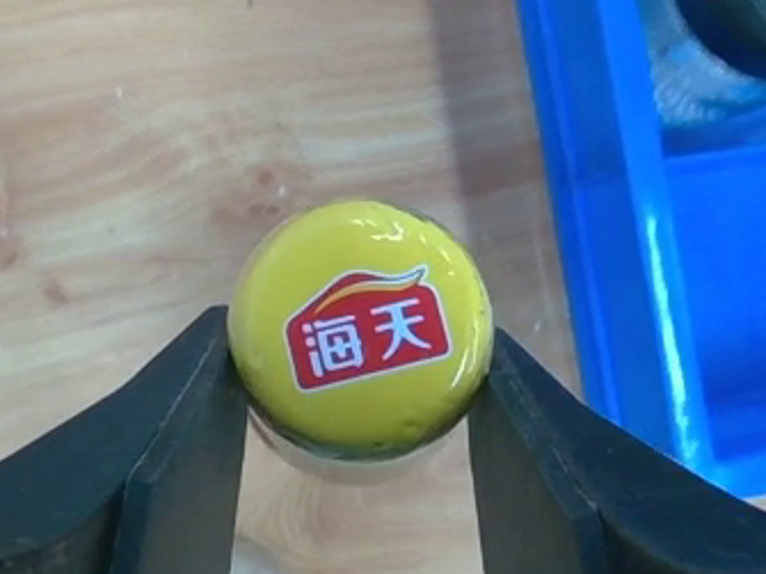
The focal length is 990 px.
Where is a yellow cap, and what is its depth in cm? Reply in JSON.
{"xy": [360, 309], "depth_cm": 11.9}
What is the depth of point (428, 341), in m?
0.119
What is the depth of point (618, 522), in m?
0.074
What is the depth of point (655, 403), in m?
0.266
